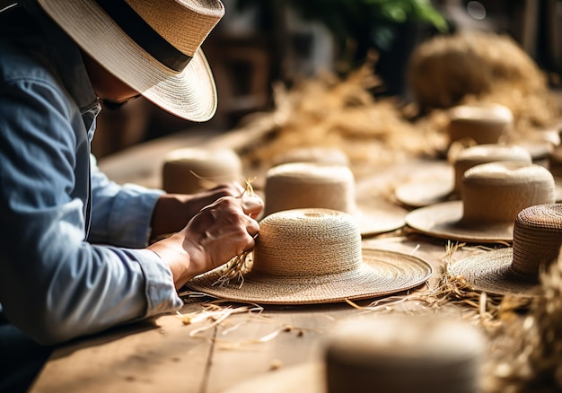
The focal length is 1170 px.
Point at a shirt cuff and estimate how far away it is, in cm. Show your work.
Pixel: (157, 283)
Edges: (144, 249), (168, 311)
Span in pixels = sqrt((168 - 144)^2 + (311 - 249)^2) = 66 px
Physical span ≈ 10.0 cm
Depth = focal length * physical span / span in pixels = 1170 * 10.0 / 66 = 177.3 cm
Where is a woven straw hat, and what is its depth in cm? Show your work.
Pixel: (315, 264)
Edges: (188, 282), (425, 262)
Span in pixels = sqrt((425 - 188)^2 + (282 - 262)^2) = 238 px
Physical span ≈ 40.0 cm
Depth = focal length * physical span / span in pixels = 1170 * 40.0 / 238 = 196.6 cm
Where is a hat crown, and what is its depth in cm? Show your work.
Pixel: (307, 244)
Edges: (255, 246), (360, 241)
Span in pixels = sqrt((360 - 255)^2 + (246 - 241)^2) = 105 px
Physical span ≈ 17.7 cm
Depth = focal length * physical span / span in pixels = 1170 * 17.7 / 105 = 197.2 cm
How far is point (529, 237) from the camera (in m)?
1.913
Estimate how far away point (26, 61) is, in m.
1.724
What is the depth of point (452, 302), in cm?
189.0
